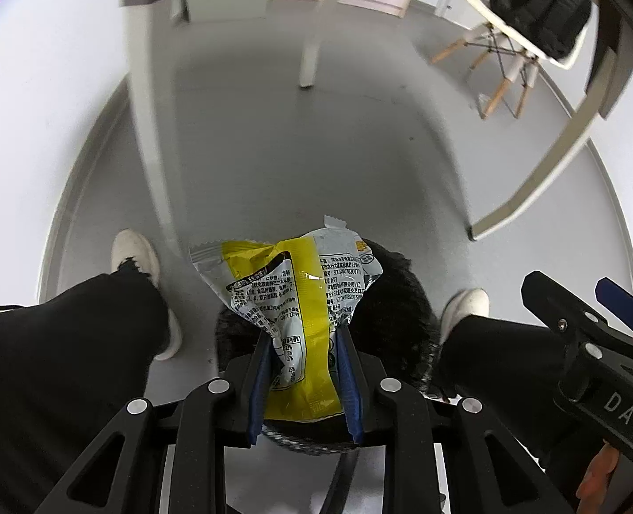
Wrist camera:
Depth-wise, which is further back, point (359, 41) or point (207, 280)? Answer: Point (359, 41)
What's the depth of point (167, 126) in this frame? No need to be exact. Answer: Approx. 0.19 meters
What's the depth of point (296, 484) in this frame? No need to be exact. Answer: Approx. 0.42 meters
If I drew a straight line from point (207, 280) to point (457, 63), how long would it be? No need to be exact. Answer: Approx. 1.59 meters
Tell me how far into the scene point (405, 150) sits, measured from the camera. No need to be exact. Answer: Approx. 0.72 meters
Distance, point (167, 126) to point (405, 150)? No need to be exact. Answer: Approx. 0.68 meters
Who is nearer to the camera, point (457, 63) or point (383, 292)? Answer: Point (383, 292)
I'm wondering how far point (296, 484) is from point (359, 41). No need to be exact. Answer: Approx. 1.53 meters
